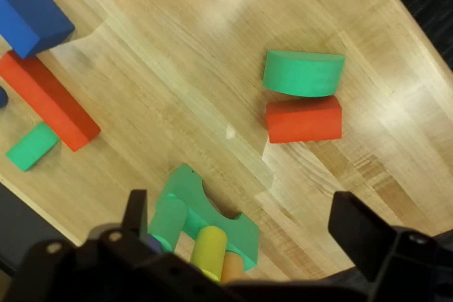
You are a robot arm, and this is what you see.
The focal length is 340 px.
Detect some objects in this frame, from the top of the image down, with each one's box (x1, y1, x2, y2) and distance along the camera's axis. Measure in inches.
green half-circle block: [263, 50, 345, 97], 13.4 in
red rectangular block: [266, 96, 342, 143], 14.3 in
green rectangular block: [6, 122, 59, 172], 19.2 in
green arch block: [149, 164, 259, 270], 16.4 in
green cylinder block: [148, 198, 189, 252], 14.6 in
yellow cylinder block: [191, 226, 227, 281], 15.4 in
yellow cylinder block: [221, 252, 244, 284], 16.8 in

